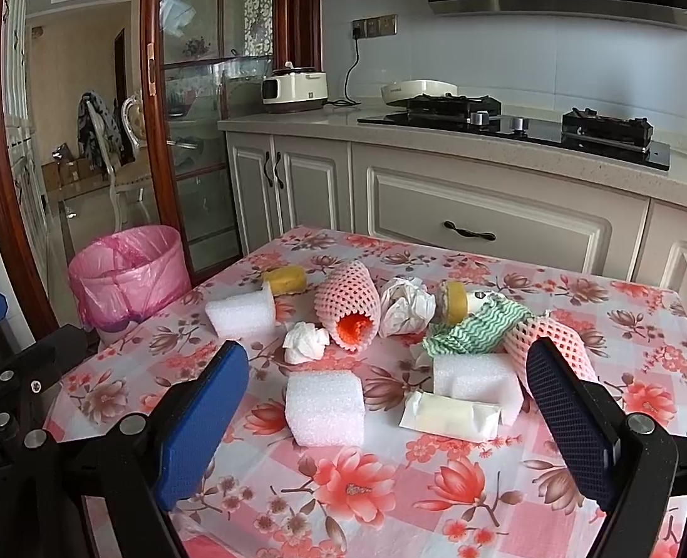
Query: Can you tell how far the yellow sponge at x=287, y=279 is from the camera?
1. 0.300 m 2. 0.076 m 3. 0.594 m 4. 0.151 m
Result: 3
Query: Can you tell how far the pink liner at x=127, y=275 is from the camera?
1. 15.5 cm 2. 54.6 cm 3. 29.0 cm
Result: 2
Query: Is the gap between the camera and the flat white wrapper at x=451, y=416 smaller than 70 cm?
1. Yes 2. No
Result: 1
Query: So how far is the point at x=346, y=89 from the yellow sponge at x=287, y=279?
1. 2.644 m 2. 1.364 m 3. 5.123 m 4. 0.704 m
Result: 2
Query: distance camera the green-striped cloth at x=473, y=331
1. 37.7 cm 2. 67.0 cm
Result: 1
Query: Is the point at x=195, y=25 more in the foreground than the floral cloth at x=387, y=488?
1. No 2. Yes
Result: 1
